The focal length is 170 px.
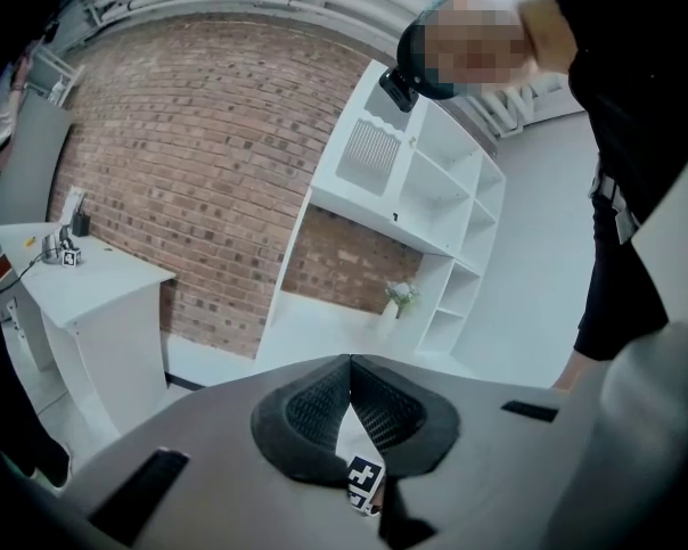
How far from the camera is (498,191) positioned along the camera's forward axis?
30.25 inches

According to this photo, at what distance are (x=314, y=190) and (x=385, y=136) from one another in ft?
1.091

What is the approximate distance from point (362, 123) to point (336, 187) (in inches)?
10.55

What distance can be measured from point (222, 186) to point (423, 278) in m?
1.125

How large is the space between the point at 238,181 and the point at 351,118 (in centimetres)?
57.2

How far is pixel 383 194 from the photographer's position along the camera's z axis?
54.8cm

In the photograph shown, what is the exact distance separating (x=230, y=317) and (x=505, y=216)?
5.775 feet

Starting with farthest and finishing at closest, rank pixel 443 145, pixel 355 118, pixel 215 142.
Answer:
pixel 443 145 → pixel 215 142 → pixel 355 118

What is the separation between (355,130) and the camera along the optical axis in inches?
18.70

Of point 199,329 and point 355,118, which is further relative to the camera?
point 199,329

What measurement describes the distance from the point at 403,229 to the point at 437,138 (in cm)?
64.4

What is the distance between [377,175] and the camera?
1.745 feet

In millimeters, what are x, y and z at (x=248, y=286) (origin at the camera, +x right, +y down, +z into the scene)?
(-475, 59, 799)

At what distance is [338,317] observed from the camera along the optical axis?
87.0cm

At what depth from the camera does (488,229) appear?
32.04 inches

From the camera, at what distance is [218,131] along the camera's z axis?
0.575 metres

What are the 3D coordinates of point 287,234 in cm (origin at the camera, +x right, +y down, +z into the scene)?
(-27.3, -19.7, 79.5)

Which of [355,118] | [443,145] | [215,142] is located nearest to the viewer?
[355,118]

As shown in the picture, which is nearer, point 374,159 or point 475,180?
point 374,159

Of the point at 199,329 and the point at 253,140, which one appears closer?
the point at 253,140

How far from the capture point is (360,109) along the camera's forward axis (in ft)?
1.487

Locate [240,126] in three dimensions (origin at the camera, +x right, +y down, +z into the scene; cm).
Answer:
(-51.0, -71.9, 60.2)

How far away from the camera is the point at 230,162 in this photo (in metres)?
0.639
